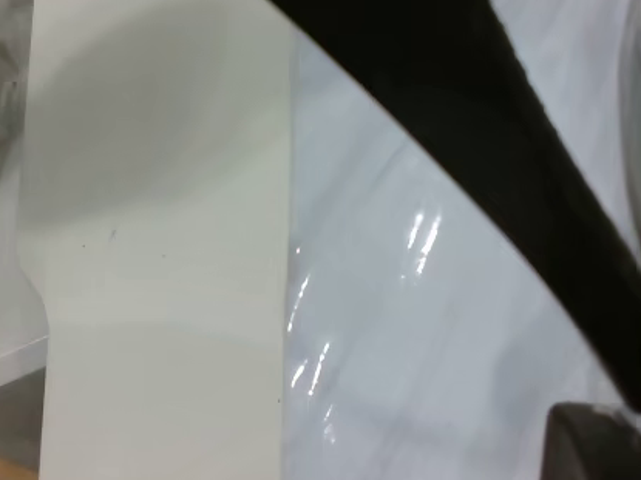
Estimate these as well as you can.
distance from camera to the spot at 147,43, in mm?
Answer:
Looks like 433 millimetres.
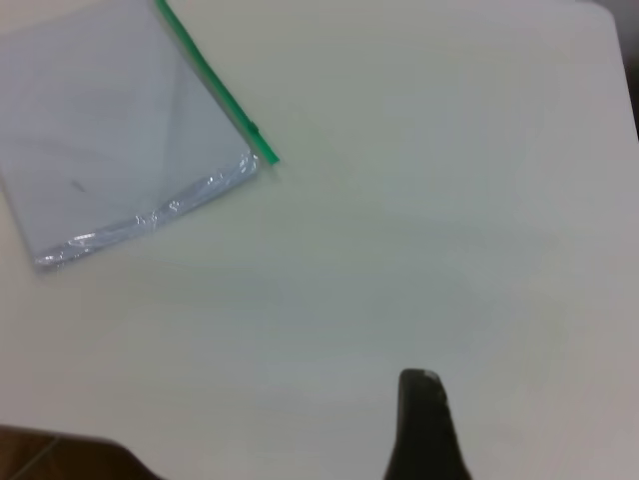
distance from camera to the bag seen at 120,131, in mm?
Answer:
Looks like 592 millimetres.
